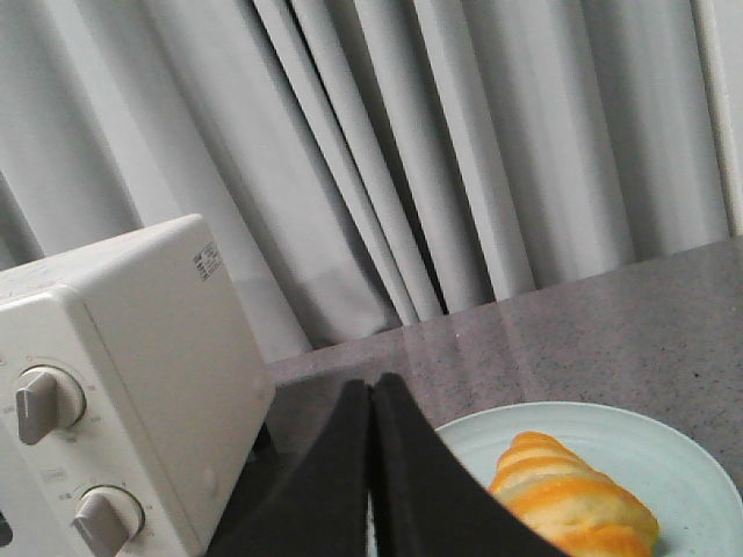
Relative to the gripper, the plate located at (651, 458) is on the right.
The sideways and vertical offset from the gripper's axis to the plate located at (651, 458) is 0.16 m right and 0.14 m down.
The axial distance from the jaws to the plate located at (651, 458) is 0.16 m.
